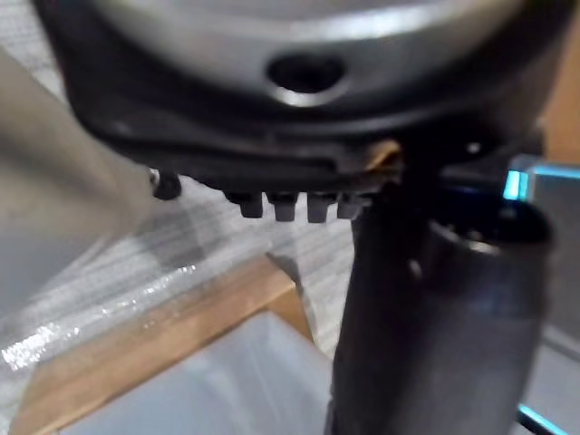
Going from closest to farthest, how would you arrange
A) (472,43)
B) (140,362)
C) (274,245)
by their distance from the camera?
(472,43)
(140,362)
(274,245)

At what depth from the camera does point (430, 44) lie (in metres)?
0.04

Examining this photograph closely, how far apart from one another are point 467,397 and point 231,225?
0.69 metres

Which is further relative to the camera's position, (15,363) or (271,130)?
(15,363)

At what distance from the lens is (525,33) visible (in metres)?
0.04

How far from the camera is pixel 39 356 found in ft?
2.00

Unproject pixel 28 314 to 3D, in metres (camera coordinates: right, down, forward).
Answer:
(-0.598, 0.178, 0.581)

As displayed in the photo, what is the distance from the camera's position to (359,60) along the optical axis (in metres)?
0.04

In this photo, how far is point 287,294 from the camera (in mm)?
559

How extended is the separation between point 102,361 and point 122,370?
6.8cm

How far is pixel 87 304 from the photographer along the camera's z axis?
0.63m

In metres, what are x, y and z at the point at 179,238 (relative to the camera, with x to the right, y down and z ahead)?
(-0.301, 0.015, 0.666)

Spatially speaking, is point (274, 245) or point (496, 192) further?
point (274, 245)

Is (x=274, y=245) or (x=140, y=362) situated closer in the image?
(x=140, y=362)

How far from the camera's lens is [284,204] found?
0.14m

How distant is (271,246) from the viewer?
763 mm

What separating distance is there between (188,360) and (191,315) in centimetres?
11.8

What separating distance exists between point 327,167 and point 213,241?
2.238ft

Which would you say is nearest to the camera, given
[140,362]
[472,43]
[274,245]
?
[472,43]

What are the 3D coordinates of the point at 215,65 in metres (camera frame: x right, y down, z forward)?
(-0.014, -0.027, 0.043)

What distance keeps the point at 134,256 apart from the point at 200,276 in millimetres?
157

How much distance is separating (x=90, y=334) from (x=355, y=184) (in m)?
0.77

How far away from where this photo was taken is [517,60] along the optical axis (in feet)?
0.13
